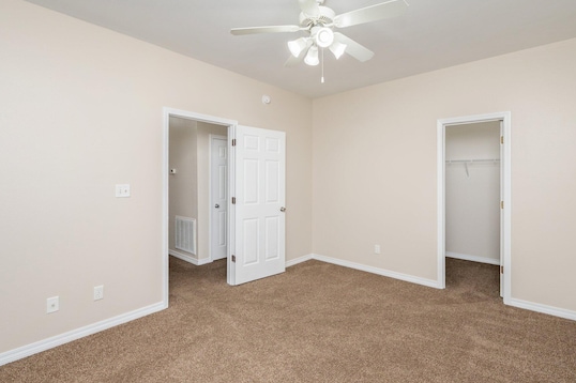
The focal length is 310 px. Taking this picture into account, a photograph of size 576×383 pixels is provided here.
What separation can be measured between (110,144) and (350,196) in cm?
318

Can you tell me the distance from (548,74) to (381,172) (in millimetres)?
2031

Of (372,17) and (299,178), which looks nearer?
(372,17)

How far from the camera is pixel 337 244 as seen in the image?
484cm

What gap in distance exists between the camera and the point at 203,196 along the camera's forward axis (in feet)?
16.8

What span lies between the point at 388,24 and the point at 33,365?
12.7 ft

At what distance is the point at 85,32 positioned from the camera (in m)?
2.76

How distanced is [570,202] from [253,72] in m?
3.68

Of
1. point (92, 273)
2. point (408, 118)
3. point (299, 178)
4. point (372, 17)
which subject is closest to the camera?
point (372, 17)

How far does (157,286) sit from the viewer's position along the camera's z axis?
323 cm

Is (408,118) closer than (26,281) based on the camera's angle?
No

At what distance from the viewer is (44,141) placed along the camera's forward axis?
8.32ft

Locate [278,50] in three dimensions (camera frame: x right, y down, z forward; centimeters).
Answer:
(-9, -145, 325)

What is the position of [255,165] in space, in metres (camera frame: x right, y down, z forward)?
(-0.43, -0.34, 4.15)

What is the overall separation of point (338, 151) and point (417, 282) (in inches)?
87.3

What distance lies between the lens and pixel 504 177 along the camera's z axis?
10.6ft

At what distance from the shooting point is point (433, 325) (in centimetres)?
274

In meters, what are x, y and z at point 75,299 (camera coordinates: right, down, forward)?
(-1.82, 0.93, 2.68)

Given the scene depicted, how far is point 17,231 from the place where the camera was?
2410 millimetres

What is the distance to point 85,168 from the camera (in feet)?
9.01

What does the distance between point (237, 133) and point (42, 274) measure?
2.40 metres

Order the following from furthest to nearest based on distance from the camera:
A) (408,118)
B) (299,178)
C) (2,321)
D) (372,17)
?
(299,178)
(408,118)
(2,321)
(372,17)
